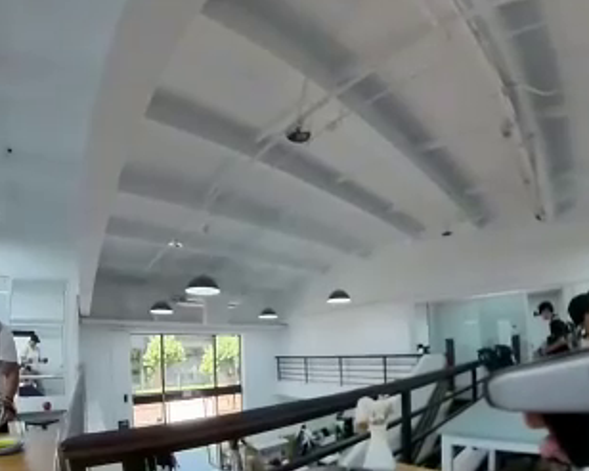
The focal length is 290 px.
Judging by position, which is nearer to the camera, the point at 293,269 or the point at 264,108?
the point at 264,108

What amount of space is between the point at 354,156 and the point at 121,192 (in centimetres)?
329.9

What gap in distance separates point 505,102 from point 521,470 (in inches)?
130.05

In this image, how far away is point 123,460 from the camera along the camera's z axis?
552mm

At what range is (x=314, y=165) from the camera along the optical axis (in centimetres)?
437.9

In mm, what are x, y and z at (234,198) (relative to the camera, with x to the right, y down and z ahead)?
(-1028, -652, 5142)

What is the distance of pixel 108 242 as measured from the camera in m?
5.413

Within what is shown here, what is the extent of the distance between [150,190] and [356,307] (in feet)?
16.316

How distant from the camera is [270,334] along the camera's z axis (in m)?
7.521

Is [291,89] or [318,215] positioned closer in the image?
[291,89]

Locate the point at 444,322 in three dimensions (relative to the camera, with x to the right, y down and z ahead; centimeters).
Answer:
(353.9, 192.5, 597.5)

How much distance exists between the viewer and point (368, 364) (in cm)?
605.5

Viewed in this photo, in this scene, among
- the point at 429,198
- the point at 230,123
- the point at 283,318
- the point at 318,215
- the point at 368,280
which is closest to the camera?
the point at 230,123

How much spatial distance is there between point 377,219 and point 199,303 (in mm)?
4756

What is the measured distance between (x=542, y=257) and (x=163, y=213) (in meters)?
6.930

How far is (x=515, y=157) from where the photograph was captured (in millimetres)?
3096

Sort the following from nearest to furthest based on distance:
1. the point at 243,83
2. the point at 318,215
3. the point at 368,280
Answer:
the point at 243,83 < the point at 318,215 < the point at 368,280

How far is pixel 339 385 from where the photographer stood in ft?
20.473

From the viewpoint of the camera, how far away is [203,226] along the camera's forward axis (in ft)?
17.499

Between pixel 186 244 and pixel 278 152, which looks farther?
pixel 186 244

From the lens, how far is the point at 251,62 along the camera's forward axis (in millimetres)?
2726

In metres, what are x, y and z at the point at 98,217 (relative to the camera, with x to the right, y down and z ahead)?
(-1.444, -0.201, 2.051)

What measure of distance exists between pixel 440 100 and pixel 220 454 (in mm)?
9317
